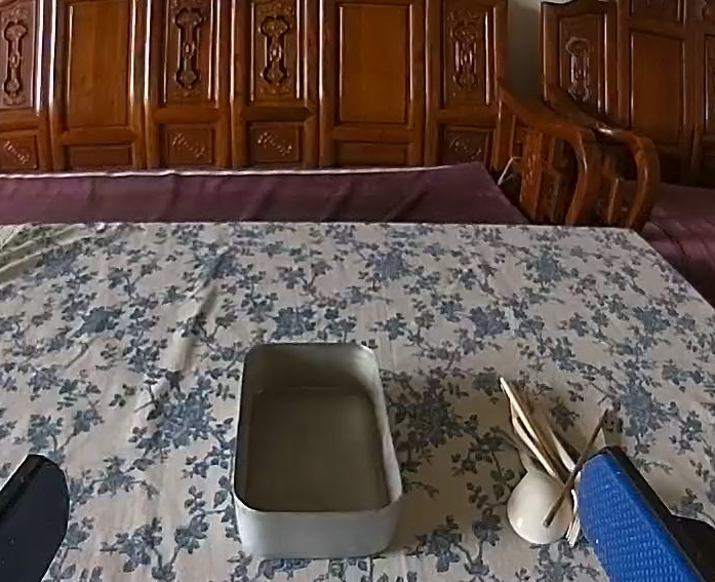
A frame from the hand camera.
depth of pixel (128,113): 5 ft
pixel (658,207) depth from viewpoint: 5 ft
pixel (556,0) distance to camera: 5 ft
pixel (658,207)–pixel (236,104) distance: 3 ft
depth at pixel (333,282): 3 ft
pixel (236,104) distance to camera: 5 ft
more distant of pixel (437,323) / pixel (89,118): pixel (89,118)
